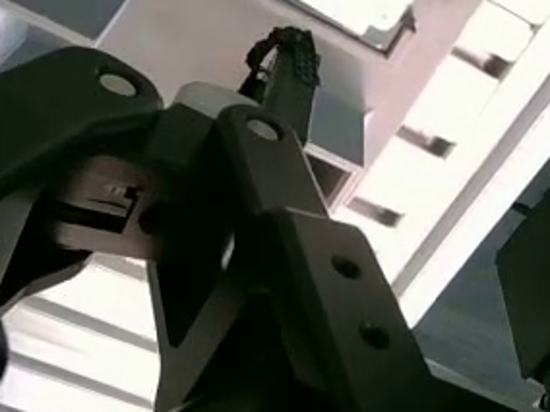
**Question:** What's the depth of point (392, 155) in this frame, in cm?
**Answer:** The camera is 30.6 centimetres from point (392, 155).

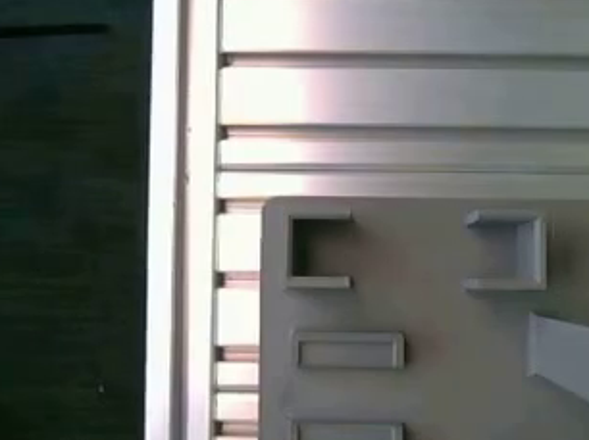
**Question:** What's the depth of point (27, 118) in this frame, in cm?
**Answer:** The camera is 129.5 centimetres from point (27, 118).

